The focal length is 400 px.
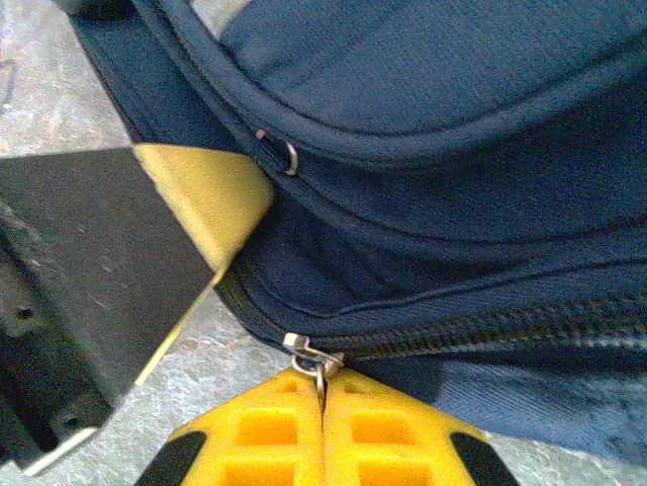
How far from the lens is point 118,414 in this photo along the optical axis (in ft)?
0.677

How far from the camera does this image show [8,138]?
276 millimetres

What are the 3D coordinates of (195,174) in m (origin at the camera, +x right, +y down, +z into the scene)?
(-0.034, -0.017, 0.100)

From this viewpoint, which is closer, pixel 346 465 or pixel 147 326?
pixel 346 465

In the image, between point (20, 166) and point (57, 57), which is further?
point (57, 57)

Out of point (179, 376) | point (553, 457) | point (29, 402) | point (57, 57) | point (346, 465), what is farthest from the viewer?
point (57, 57)

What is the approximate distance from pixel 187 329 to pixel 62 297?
0.106 metres

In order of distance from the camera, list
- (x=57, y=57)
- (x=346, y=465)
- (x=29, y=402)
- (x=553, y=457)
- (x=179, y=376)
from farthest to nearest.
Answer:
1. (x=57, y=57)
2. (x=179, y=376)
3. (x=553, y=457)
4. (x=29, y=402)
5. (x=346, y=465)

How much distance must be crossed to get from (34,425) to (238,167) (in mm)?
78

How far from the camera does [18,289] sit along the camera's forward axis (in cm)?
8.4

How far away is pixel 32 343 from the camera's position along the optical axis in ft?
0.278

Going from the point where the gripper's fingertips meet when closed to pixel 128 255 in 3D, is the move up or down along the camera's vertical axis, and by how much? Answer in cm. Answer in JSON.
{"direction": "up", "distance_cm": 3.2}

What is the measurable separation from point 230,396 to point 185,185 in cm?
10.8

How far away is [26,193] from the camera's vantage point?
0.083 metres

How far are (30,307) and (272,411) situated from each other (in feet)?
0.190

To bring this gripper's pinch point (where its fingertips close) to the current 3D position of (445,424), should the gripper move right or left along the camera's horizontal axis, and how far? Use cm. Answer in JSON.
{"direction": "right", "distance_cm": 1.9}

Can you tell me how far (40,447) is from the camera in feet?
0.264

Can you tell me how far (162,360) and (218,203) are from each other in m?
0.122

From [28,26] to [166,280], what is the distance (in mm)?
284

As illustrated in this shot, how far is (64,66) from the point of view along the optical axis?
0.242 metres

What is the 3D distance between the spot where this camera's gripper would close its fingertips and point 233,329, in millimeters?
86

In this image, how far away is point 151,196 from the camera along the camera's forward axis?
0.306 ft

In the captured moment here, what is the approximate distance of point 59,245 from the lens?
0.273 feet

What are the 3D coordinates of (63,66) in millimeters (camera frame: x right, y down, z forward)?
(-164, -107, 243)

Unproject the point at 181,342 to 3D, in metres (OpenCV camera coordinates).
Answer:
(-0.068, 0.048, 0.184)

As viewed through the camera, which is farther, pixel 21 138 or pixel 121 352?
pixel 21 138

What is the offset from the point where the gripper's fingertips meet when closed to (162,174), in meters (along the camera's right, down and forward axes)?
(-0.040, -0.051, 0.001)
